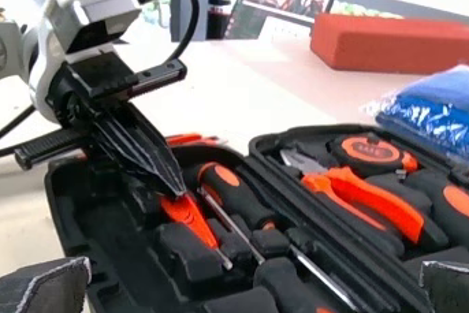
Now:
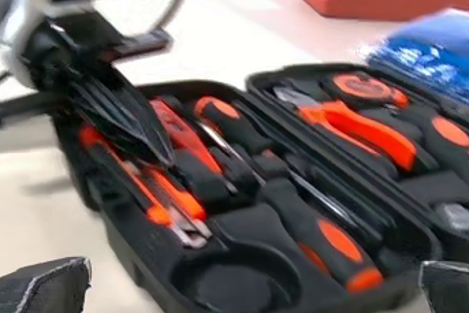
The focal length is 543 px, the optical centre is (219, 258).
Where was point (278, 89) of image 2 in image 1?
[283, 152]
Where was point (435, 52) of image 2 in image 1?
[445, 110]
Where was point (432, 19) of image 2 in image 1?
[443, 75]
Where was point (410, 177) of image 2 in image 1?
[418, 254]
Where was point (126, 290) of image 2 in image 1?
out of view
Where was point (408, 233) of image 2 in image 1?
out of view
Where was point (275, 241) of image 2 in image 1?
out of view
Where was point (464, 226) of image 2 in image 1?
out of view
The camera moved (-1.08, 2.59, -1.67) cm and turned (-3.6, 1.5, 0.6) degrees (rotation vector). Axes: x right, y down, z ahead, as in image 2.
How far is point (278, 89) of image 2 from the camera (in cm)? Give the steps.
Same point in image 1: (283, 152)
Lens distortion: small
Without the rotation = (283, 152) rotated by (3.6, -1.5, -0.6) degrees = (268, 116)
Parallax in y = 116 - 89 = 27 px
Pixels from centre = 116 - 258 = -142 px
Depth = (focal length · move down - pixels from centre · move ahead) / parallax = (543 · 2.59 - (-142) · (-1.67)) / 27 = (1406.37 - 237.14) / 27 = 1169.23 / 27 = 43.3 cm
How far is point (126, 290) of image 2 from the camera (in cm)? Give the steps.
Same point in image 1: out of view, so can't triangulate
Depth ≈ 26.0 cm
